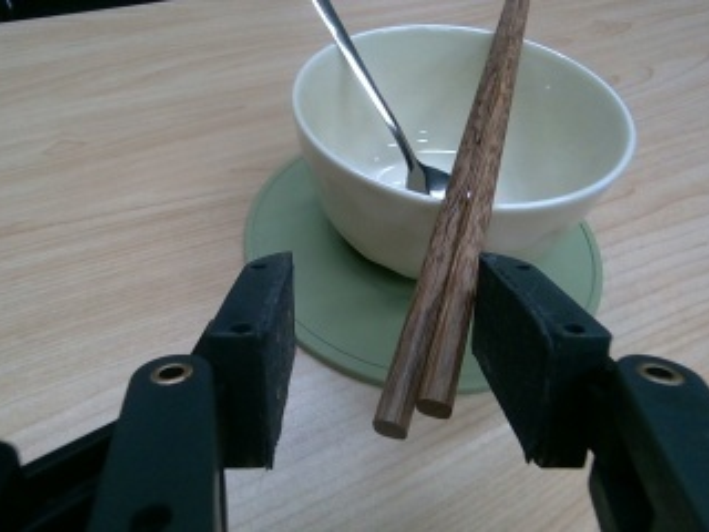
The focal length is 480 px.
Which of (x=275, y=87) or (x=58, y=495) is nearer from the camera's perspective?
(x=58, y=495)

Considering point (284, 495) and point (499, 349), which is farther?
point (284, 495)

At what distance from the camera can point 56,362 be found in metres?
0.17

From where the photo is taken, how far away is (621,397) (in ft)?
0.22

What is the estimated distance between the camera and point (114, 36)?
0.34 metres

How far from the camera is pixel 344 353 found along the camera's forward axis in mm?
179

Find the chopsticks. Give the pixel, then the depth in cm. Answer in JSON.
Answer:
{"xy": [457, 233], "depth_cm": 10.9}

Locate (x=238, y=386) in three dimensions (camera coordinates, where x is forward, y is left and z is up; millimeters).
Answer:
(74, 18, -19)

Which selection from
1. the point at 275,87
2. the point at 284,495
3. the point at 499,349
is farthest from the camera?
the point at 275,87

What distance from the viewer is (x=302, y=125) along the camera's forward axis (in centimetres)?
15.7

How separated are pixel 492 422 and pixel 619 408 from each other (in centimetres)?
11.0

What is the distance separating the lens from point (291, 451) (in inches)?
6.22

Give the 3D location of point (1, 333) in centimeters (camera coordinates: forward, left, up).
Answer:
(18.0, 13.6, -2.6)

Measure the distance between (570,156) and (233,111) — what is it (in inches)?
7.44

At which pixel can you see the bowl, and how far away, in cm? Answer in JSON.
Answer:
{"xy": [535, 145], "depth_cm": 21.5}

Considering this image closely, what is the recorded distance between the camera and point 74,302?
0.19 meters

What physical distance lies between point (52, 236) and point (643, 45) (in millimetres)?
424

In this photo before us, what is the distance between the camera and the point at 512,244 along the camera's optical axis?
0.501ft

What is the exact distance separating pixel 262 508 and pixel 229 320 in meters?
0.10
